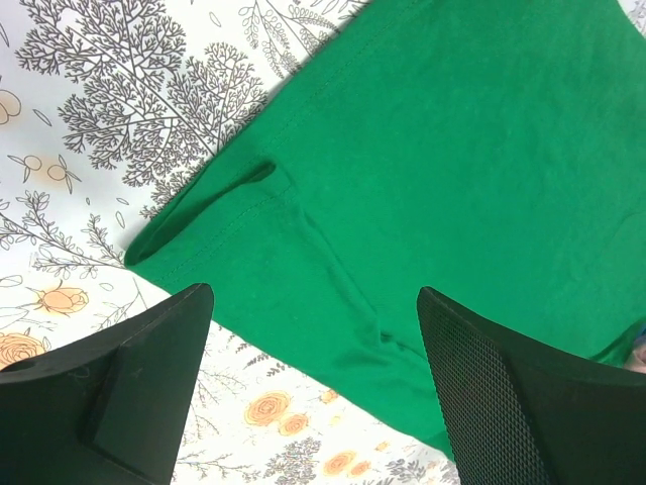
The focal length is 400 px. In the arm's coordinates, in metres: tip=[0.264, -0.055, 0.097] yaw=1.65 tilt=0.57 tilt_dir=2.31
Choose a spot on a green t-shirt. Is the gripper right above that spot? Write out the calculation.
Green t-shirt: at (456, 151)
Going straight down, the gripper lands at: (248, 213)
Offset right in the picture: about 0.141 m
Offset up in the picture: about 0.014 m
Picture right, in the arm's axes = (cos(yaw), sin(yaw)) = (cos(1.65), sin(1.65)) = (-0.079, 0.997)
Picture up, in the arm's axes = (-sin(yaw), cos(yaw)) = (-0.997, -0.079)
Move = offset right * picture right + offset up * picture up = 0.141 * (-0.079, 0.997) + 0.014 * (-0.997, -0.079) = (-0.025, 0.139) m
Target = tip + move = (0.264, -0.055) + (-0.025, 0.139) = (0.239, 0.084) m
Distance to move = sqrt((-0.025)^2 + 0.139^2) = 0.141 m
Lined up (within 0.02 m)? 0.141 >= 0.02, so no
